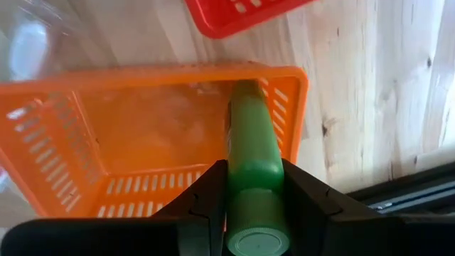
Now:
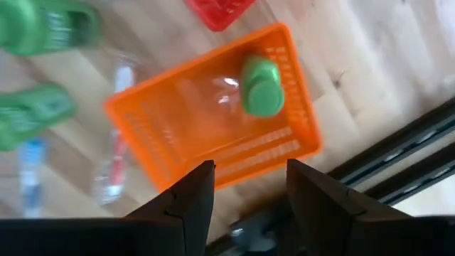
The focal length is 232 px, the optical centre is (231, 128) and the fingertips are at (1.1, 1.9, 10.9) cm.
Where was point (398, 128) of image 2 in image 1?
[364, 186]
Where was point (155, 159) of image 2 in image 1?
[49, 180]
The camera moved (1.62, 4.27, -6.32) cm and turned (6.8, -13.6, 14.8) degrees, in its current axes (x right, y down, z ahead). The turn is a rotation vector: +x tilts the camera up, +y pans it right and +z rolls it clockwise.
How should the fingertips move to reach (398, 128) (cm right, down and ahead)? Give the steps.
Same point in image 1: (364, 186)
Lens distortion: small
Corrected for the turn = (364, 186) rotated by (-6.8, 13.6, -14.8) degrees = (475, 178)
Parallax in x = 475 - 398 = 77 px
Pixels from centre = 475 - 231 = 244 px
Depth = (focal length * move right - pixels from centre * move ahead) / parallax = (232 * 1.62 - 244 * (-6.32)) / 77 = (375.84 - (-1542.08)) / 77 = 1917.92 / 77 = 24.9 cm
Right of the camera: about 18.1 cm
Down from the camera: about -0.1 cm
From the fingertips = (right, down, depth) - fingertips = (18.1, -0.1, 24.9) - (1.1, 1.9, 10.9) = (17.0, -2.0, 14.0) cm
Between the fingers? no
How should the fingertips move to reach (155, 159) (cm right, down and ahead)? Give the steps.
Same point in image 1: (49, 180)
Lens distortion: small
Corrected for the turn = (49, 180) rotated by (-6.8, 13.6, -14.8) degrees = (139, 235)
Parallax in y = 235 - 159 = 76 px
Pixels from centre = 235 - 128 = 107 px
Depth = (focal length * move down - pixels from centre * move ahead) / parallax = (232 * 4.27 - 107 * (-6.32)) / 76 = (990.64 - (-676.24)) / 76 = 1666.88 / 76 = 21.9 cm
Right of the camera = (x - centre x) * depth / focal length = (155 - 231) * 21.9 / 232 = -7.2 cm
Down from the camera = (y - centre y) * depth / focal length = (159 - 128) * 21.9 / 232 = 2.9 cm
From the fingertips = (right, down, depth) - fingertips = (-7.2, 2.9, 21.9) - (1.1, 1.9, 10.9) = (-8.3, 1.0, 11.0) cm
Between the fingers? no
